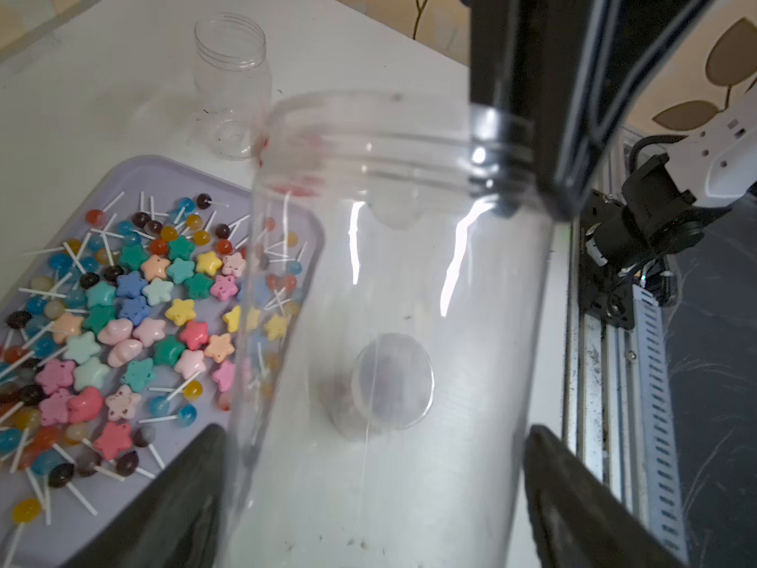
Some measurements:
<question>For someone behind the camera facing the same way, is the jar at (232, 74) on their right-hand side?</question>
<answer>no</answer>
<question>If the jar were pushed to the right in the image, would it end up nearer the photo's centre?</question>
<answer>yes</answer>
